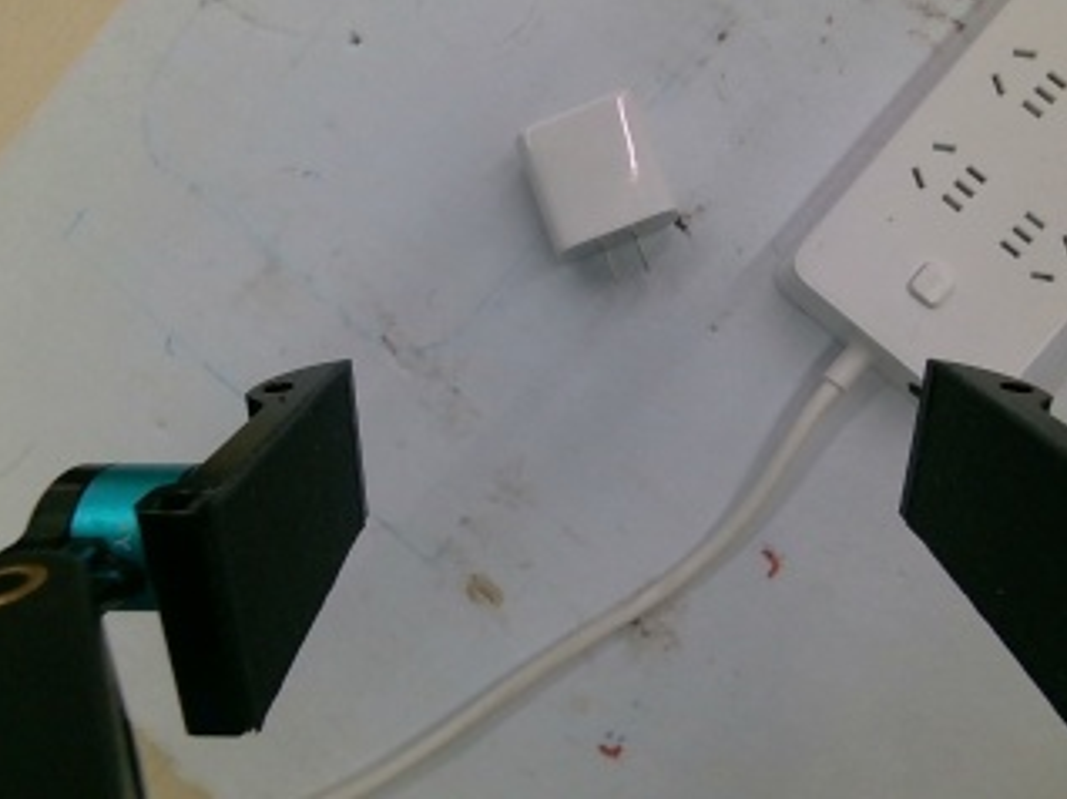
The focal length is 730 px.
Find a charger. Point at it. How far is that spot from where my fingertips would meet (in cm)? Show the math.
Where the fingertips would meet: pixel (632, 444), depth ~ 11.4 cm
Charger: pixel (602, 176), depth ~ 25.9 cm
Ahead = object depth - fingertip depth = 25.9 - 11.4 = 14.5 cm
Right of the fingertips ~ 0.2 cm
Down from the fingertips ~ -8.6 cm
Straight-line distance = sqrt(ahead**2 + right**2 + down**2) = sqrt(14.5**2 + 0.2**2 + (-8.6)**2) = 16.9 cm
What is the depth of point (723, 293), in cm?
28.4
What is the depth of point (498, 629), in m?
0.288
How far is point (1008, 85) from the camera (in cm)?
24.9
